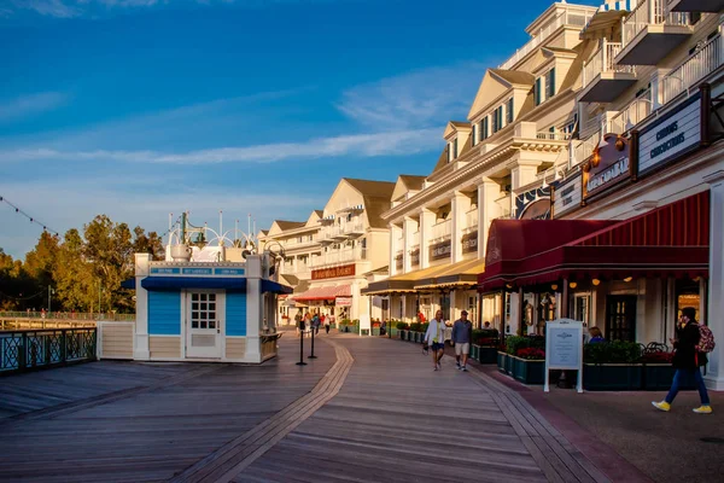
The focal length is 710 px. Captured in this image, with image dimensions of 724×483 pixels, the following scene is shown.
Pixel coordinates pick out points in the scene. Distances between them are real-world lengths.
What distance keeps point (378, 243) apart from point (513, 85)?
1068 inches

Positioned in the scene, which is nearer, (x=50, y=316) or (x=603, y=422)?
(x=603, y=422)

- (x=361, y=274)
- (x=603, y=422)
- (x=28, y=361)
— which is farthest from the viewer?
(x=361, y=274)

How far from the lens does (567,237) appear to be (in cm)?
1866

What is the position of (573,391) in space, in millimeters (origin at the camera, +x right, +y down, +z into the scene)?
(4173, 2960, 13969)

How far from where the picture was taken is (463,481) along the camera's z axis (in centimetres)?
709

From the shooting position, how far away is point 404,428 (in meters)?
10.0

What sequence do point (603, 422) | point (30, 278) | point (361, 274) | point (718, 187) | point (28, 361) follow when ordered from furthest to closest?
point (30, 278) > point (361, 274) > point (28, 361) > point (718, 187) > point (603, 422)

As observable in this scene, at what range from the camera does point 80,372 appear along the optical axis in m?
17.6

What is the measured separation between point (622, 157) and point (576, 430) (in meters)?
10.2

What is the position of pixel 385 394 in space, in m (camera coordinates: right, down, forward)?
(0.46, 2.97, 13.79)

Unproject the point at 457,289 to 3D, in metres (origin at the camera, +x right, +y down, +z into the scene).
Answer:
(4.88, 2.42, 36.06)

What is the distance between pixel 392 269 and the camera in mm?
51281

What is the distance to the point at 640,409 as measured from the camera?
11.4 meters

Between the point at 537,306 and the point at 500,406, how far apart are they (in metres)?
16.0

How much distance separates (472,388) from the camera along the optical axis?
595 inches

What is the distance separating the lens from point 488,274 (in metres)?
21.4

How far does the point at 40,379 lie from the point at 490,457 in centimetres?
1154

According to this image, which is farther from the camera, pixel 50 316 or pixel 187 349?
pixel 50 316

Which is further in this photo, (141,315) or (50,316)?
(50,316)

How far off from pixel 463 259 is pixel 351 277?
23.3m

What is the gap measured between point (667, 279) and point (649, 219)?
2.66 meters

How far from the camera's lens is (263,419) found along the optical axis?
10641 millimetres
